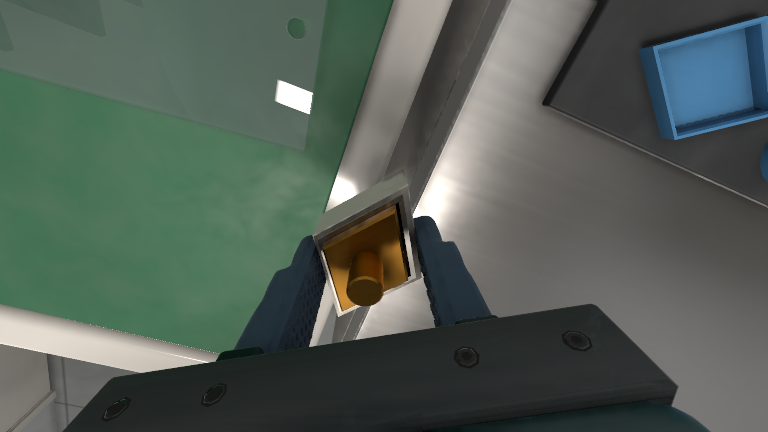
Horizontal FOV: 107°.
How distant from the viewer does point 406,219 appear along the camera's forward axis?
129 millimetres

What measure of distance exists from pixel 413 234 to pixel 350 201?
0.123ft

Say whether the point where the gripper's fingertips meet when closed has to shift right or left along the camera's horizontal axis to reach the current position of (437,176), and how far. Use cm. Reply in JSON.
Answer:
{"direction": "right", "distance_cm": 4.4}

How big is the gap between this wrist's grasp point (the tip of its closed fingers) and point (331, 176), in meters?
0.076

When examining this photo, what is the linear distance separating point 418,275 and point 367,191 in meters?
0.050

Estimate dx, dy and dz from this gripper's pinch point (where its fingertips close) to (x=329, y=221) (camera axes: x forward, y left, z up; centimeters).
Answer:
(-1.4, 1.9, 1.1)

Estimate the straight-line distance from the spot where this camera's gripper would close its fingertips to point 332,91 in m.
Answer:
0.103

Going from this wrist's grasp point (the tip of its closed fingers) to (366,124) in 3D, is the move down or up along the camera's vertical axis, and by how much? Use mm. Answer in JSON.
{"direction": "up", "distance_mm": 78}

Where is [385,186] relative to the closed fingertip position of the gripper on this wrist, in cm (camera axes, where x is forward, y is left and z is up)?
(-1.4, -0.8, 2.8)

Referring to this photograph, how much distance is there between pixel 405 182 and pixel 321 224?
4.6 centimetres

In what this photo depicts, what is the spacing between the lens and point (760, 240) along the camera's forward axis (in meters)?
0.227

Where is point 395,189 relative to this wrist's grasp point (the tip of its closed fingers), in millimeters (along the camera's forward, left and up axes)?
(-25, -13, 25)

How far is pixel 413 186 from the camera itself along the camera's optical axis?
0.743 feet

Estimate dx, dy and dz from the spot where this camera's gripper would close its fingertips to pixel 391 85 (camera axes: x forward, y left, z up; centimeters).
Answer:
(4.0, -1.2, 10.1)

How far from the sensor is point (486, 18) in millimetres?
185

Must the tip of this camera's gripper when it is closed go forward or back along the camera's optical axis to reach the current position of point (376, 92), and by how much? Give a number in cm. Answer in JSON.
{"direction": "forward", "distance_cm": 4.2}

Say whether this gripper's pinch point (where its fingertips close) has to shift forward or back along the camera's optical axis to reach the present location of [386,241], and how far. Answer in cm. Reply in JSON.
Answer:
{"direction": "back", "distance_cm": 2.6}

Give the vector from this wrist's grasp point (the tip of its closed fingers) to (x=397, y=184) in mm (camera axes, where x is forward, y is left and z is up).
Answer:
(-21, -14, 28)

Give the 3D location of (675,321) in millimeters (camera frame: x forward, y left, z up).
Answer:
(259, -263, -95)

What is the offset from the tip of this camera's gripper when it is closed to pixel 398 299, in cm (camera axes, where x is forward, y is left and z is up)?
(8.8, -2.0, -5.6)
